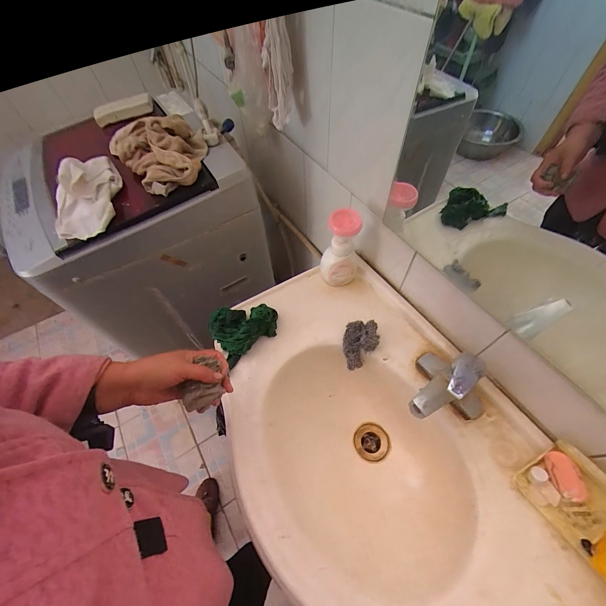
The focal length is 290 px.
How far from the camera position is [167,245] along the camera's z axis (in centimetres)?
68.3

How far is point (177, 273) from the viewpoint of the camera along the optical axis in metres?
0.756

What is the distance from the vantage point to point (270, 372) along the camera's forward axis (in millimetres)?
582

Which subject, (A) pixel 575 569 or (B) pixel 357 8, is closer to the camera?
(A) pixel 575 569

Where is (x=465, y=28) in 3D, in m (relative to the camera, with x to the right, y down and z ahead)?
(1.029, -1.743, 1.844)

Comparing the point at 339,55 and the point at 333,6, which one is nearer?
the point at 333,6

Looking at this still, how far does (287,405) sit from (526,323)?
1.482ft

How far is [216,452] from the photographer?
1.266m

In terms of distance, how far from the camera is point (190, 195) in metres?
0.636

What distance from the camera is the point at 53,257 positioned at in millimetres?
584

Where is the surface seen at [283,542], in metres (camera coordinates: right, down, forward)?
(-0.029, 0.351, 0.425)

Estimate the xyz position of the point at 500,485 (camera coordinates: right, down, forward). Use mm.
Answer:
(321, 296, 471)

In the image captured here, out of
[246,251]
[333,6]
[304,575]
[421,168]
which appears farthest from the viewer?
[421,168]

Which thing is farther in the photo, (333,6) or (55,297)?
(55,297)

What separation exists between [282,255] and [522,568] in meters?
1.114

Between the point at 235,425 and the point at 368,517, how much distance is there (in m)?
0.292

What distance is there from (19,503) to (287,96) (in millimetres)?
704

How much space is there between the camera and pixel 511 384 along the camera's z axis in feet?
1.696

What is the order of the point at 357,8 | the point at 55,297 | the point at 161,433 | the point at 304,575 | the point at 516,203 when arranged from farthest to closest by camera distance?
1. the point at 516,203
2. the point at 161,433
3. the point at 55,297
4. the point at 357,8
5. the point at 304,575

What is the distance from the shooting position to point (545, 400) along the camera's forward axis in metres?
0.474

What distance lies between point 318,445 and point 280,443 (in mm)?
90

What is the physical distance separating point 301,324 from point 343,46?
525 millimetres

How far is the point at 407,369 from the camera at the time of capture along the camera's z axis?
58.9 centimetres
